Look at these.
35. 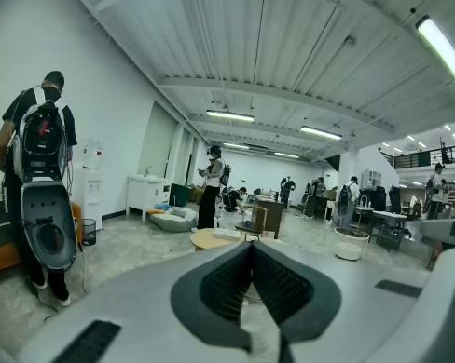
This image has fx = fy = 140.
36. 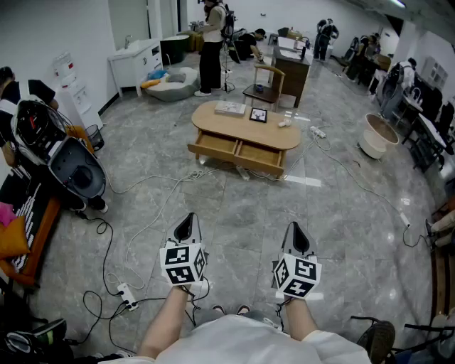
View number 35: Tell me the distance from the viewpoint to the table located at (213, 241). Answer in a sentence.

Seen from the camera, the table located at (213, 241) lies at a depth of 1.29 m.

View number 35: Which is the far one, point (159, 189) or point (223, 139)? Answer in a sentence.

Seen from the camera, of point (159, 189) and point (223, 139) the further one is point (223, 139).

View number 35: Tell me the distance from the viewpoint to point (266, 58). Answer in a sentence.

The distance from the camera to point (266, 58) comes out to 1.58 m.

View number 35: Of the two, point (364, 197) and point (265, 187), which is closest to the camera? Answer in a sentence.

From the camera's viewpoint, the closer of point (364, 197) and point (265, 187) is point (364, 197).

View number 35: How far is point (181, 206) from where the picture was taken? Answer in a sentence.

Looking through the camera, point (181, 206) is about 3.93 m away.

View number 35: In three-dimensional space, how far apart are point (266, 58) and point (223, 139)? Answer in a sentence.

Between point (266, 58) and point (223, 139), the distance is 3.67 m.

